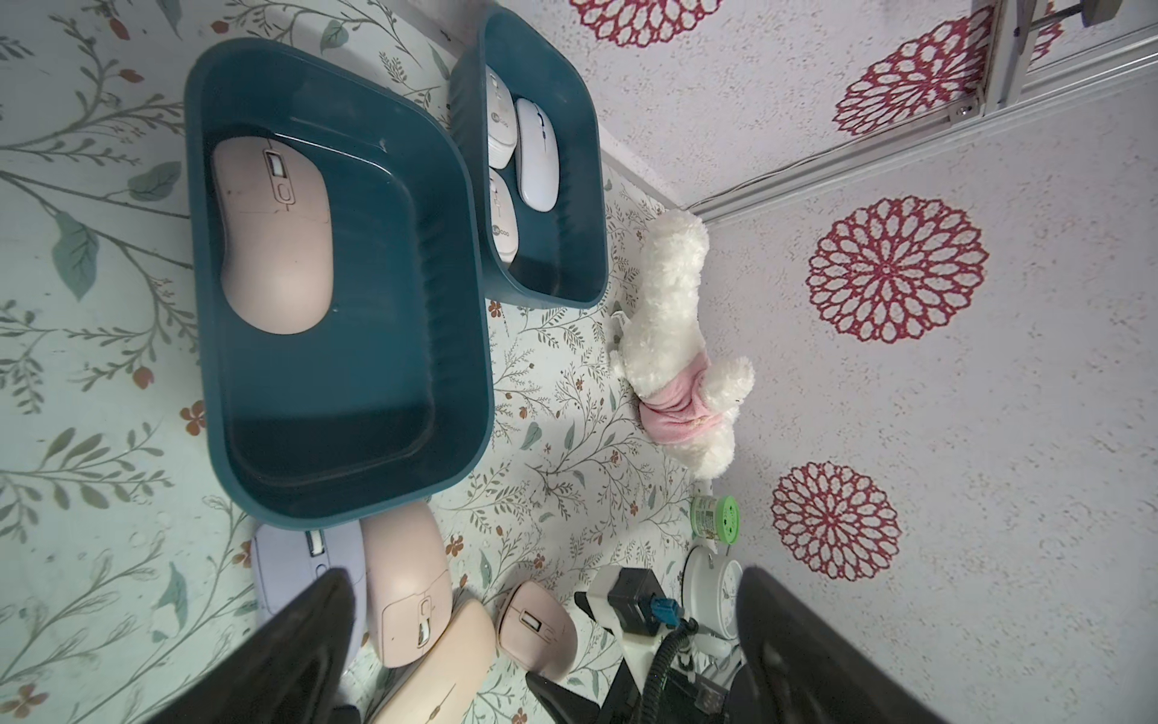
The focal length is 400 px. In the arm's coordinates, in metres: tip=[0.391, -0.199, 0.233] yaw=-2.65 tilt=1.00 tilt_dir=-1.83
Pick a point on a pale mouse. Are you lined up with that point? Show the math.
Pale mouse: pixel (271, 187)
Spot straight below the gripper: (308, 509)
Offset right in the image ≈ -0.032 m
Offset up in the image ≈ 0.168 m
Image right, in the arm's axes = (cos(yaw), sin(yaw)) = (cos(-2.65), sin(-2.65)) = (-0.882, -0.472)
Image up, in the arm's axes = (-sin(yaw), cos(yaw)) = (0.472, -0.882)
Move = offset right × image right + offset up × image up = -0.032 × (-0.882, -0.472) + 0.168 × (0.472, -0.882) = (0.108, -0.133) m
Goal = tip + move = (0.391, -0.199) + (0.108, -0.133) = (0.499, -0.332) m
Length of the move = √(0.108² + (-0.133)²) = 0.171 m
Lined up (within 0.02 m)? 0.171 ≥ 0.02, so no
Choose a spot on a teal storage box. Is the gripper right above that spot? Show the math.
Teal storage box: pixel (351, 411)
Spot straight below the gripper: (308, 509)
Offset right in the image ≈ 0.038 m
Offset up in the image ≈ 0.054 m
Image right, in the arm's axes = (cos(yaw), sin(yaw)) = (cos(-2.65), sin(-2.65)) = (-0.882, -0.472)
Image up, in the arm's axes = (-sin(yaw), cos(yaw)) = (0.472, -0.882)
Move = offset right × image right + offset up × image up = 0.038 × (-0.882, -0.472) + 0.054 × (0.472, -0.882) = (-0.008, -0.066) m
Goal = tip + move = (0.391, -0.199) + (-0.008, -0.066) = (0.383, -0.265) m
Length of the move = √((-0.008)² + (-0.066)²) = 0.066 m
Lined up (within 0.02 m)? 0.066 ≥ 0.02, so no
